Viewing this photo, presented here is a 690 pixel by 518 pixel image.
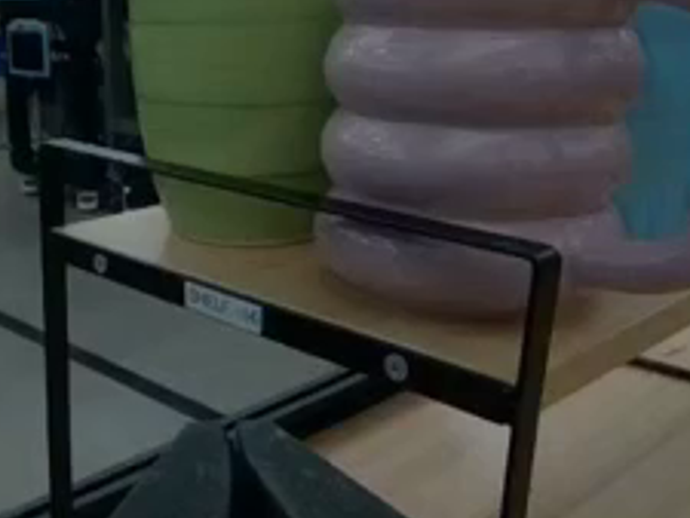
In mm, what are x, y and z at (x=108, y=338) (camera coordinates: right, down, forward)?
(-701, 235, 2872)

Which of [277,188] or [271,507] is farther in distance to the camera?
[277,188]

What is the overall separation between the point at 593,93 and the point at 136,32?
0.493ft

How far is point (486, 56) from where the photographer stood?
25.7cm

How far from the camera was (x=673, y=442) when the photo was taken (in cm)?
55.1

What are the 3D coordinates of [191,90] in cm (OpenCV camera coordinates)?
(-5.0, -5.4, 31.7)

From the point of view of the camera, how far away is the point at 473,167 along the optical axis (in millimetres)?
263

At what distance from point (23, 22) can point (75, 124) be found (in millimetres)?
433

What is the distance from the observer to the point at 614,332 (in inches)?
11.23

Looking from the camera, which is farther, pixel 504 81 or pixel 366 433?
pixel 366 433

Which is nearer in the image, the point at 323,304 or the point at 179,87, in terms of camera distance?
the point at 323,304

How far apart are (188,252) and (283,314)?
0.204ft

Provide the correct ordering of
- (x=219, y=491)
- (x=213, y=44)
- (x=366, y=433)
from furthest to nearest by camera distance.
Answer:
(x=366, y=433) → (x=213, y=44) → (x=219, y=491)

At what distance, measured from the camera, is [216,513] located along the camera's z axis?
0.080 metres

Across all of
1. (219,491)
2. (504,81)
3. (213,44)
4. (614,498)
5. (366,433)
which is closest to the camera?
(219,491)

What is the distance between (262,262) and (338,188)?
0.051 m

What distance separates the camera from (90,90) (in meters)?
3.821

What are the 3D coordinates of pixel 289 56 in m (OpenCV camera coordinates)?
(-0.018, -0.062, 0.308)

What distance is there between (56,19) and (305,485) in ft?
12.760

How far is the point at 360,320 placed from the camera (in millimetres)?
282

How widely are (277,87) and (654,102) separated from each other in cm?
12.2

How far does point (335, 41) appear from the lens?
0.924 ft

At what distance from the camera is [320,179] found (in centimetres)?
32.1
